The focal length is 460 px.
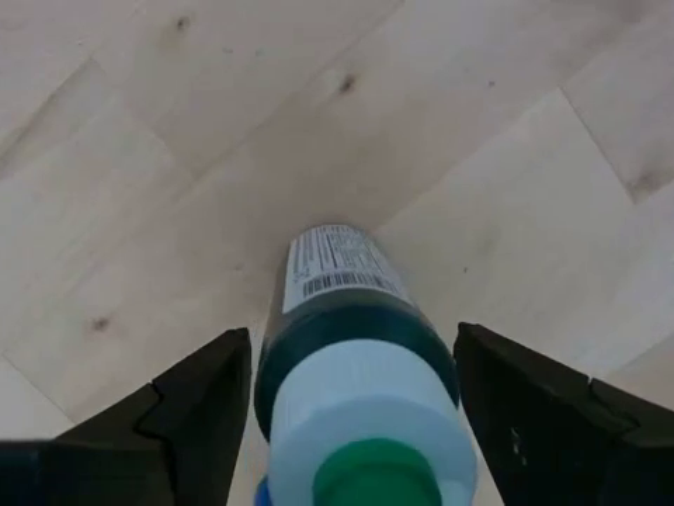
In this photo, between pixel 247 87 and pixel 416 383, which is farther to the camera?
pixel 247 87

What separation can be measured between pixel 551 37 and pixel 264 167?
9.2cm

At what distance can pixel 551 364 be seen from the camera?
8.3 cm

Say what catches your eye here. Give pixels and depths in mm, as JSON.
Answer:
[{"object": "green-capped dropper bottle", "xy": [344, 316], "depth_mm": 77}]

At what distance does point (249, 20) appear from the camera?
0.421 feet

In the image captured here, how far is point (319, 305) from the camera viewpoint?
8.0cm

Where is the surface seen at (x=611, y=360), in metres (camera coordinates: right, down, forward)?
(0.096, 0.038, 0.164)

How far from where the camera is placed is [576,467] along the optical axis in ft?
0.218

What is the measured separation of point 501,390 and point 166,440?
5.9 centimetres

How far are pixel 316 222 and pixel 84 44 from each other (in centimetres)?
8.5

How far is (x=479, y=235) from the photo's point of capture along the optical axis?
0.489ft

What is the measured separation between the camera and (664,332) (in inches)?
6.40

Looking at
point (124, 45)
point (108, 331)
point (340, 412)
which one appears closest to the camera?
point (340, 412)

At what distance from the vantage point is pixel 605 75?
14.0 cm

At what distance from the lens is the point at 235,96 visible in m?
0.133

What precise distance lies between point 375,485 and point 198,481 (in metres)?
0.032

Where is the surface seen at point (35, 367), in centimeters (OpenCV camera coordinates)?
(-10.4, 4.0, 14.9)
